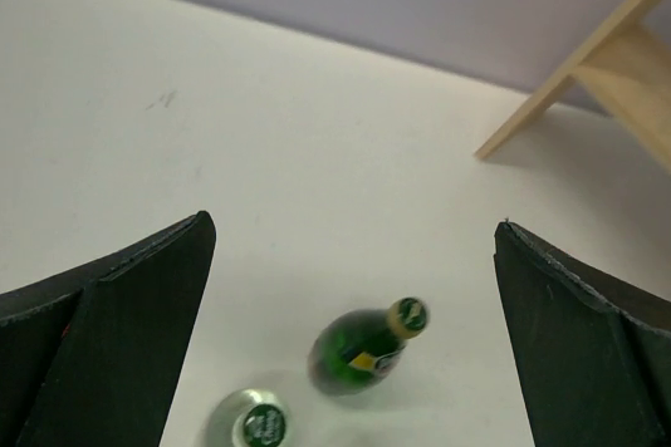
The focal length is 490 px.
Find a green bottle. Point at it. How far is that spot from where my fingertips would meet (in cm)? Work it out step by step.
Where the fingertips would meet: at (353, 230), depth ≈ 14.9 cm
Green bottle: at (358, 349), depth ≈ 40.0 cm
Ahead = object depth - fingertip depth = 40.0 - 14.9 = 25.1 cm
Right of the fingertips ≈ -0.5 cm
Down from the fingertips ≈ 12.7 cm
Distance = √(ahead² + right² + down²) = √(25.1² + (-0.5)² + 12.7²) = 28.1 cm
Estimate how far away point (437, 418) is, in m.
0.511
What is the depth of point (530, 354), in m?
0.115
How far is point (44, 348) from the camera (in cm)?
7.4
